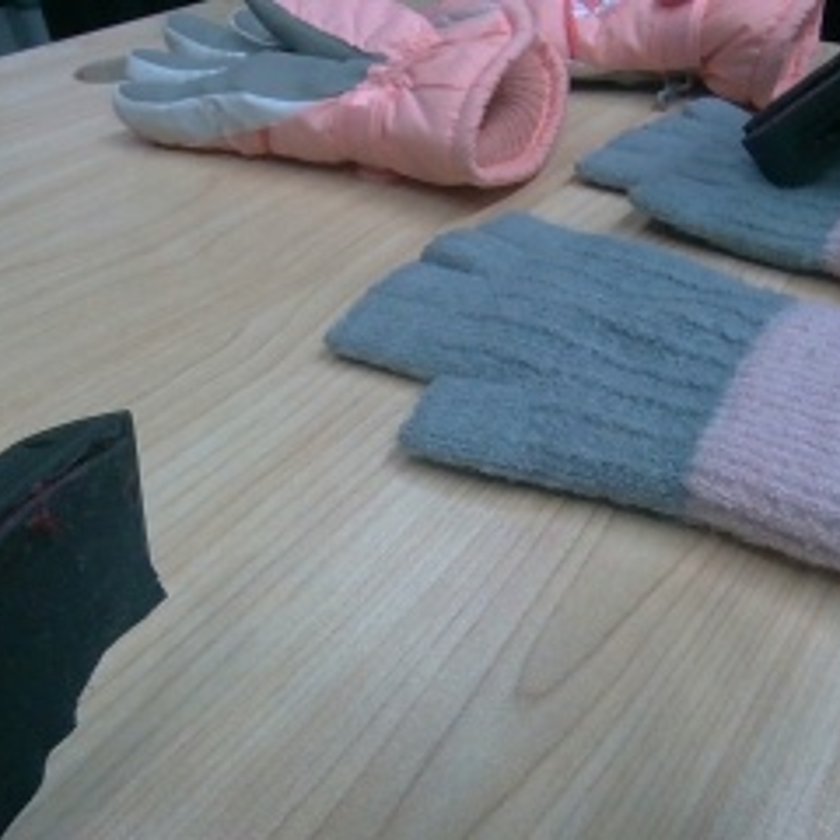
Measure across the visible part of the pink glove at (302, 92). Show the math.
True span ≈ 19.1 cm
Edges: (117, 92), (565, 92)
Span in the image = 565 − 117 = 448 px
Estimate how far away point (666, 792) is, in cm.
12.2
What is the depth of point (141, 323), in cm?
22.9
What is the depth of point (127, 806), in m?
0.122
